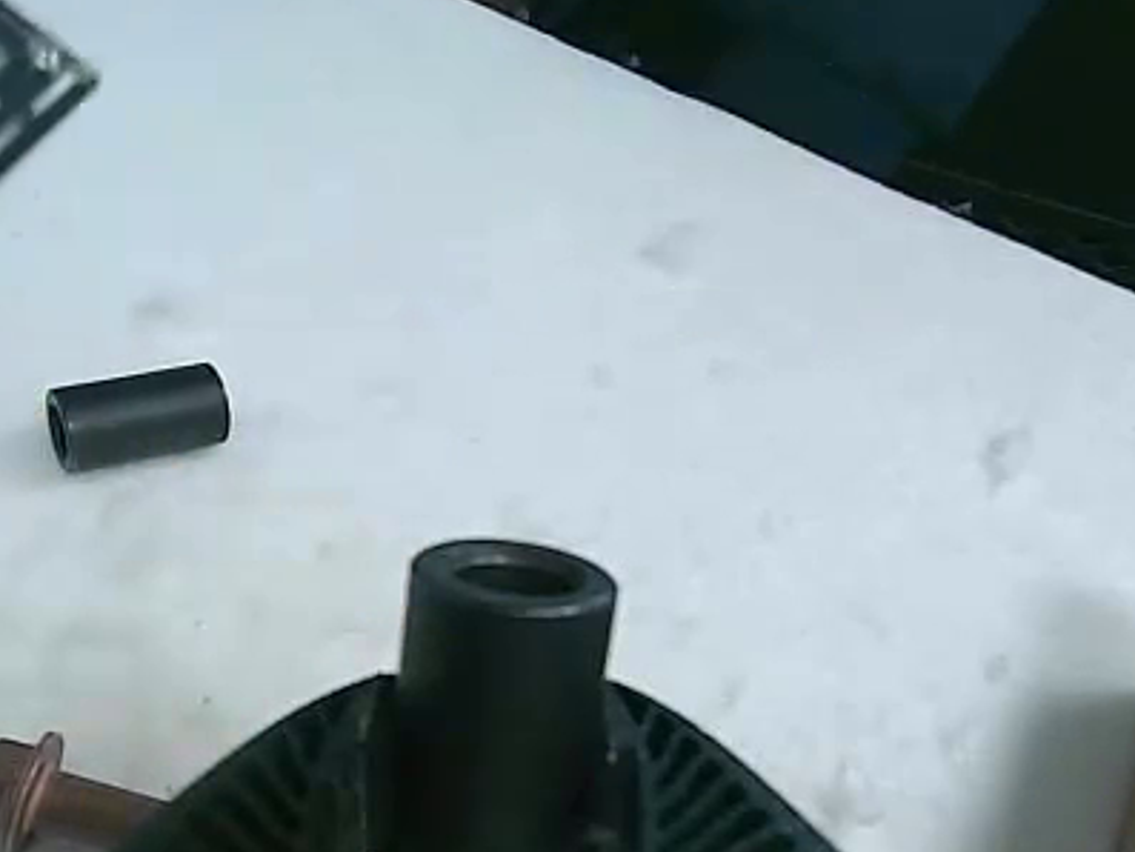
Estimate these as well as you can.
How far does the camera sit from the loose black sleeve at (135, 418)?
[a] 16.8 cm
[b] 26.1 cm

b

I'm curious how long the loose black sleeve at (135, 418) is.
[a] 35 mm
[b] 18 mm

a

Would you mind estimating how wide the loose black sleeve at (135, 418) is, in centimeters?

1.7 cm.

